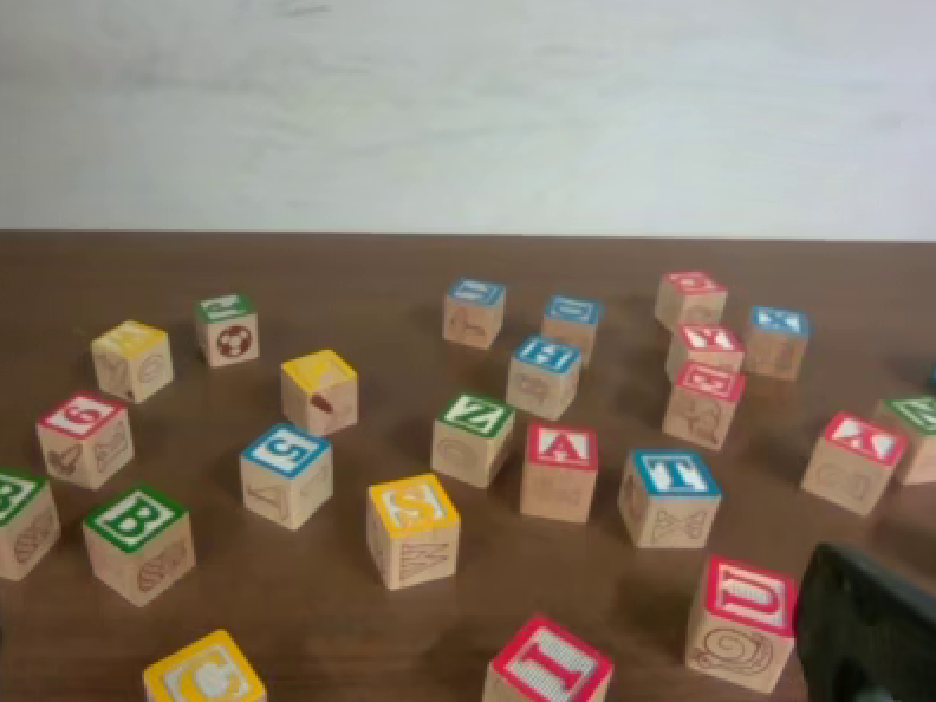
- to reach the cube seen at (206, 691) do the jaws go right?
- No.
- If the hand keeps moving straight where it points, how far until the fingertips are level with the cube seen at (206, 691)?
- 9.4 cm.
